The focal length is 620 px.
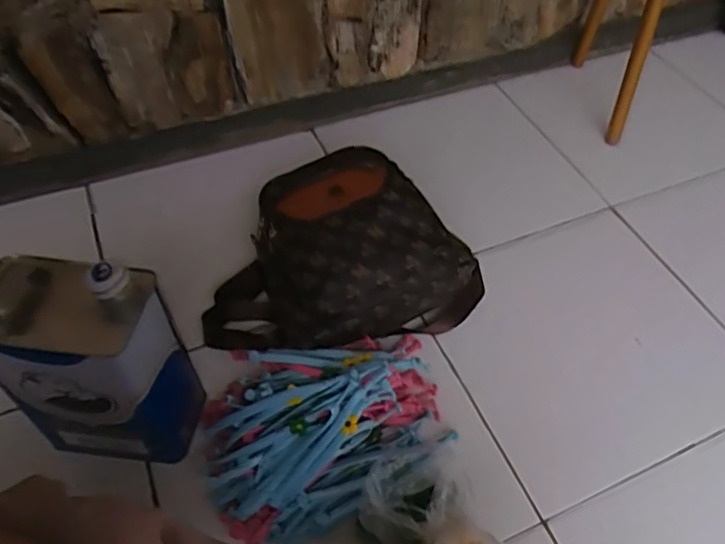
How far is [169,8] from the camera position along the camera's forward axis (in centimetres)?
92.8

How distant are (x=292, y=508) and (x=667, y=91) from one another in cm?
105.4

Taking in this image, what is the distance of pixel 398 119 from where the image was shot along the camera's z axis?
1170mm

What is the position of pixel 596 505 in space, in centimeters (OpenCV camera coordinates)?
(27.3, 27.3, 71.1)

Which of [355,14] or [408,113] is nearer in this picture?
[355,14]

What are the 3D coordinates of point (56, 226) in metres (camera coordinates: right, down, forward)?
(-0.492, -0.073, 1.049)

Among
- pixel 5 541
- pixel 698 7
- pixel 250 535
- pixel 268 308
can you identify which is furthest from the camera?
pixel 698 7

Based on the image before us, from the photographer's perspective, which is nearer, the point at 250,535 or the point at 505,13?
the point at 250,535

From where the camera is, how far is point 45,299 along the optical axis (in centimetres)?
63.1

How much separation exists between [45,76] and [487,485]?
2.695 feet

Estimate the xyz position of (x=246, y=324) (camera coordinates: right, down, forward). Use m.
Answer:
(-0.158, 0.072, 0.872)

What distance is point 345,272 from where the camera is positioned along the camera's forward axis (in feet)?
2.537

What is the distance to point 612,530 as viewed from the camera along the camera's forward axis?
703 millimetres

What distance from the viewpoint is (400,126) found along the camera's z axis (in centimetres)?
117.5

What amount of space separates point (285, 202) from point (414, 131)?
437 mm

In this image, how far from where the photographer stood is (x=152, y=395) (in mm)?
713

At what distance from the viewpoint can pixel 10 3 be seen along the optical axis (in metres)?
0.848

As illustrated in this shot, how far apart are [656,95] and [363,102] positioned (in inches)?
22.68

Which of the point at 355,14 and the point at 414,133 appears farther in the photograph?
the point at 414,133

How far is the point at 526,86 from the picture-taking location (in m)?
1.196

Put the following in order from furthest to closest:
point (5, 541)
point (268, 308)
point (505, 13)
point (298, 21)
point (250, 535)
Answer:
point (505, 13), point (298, 21), point (268, 308), point (250, 535), point (5, 541)

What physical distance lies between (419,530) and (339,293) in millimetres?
291

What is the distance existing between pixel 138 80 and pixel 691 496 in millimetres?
957
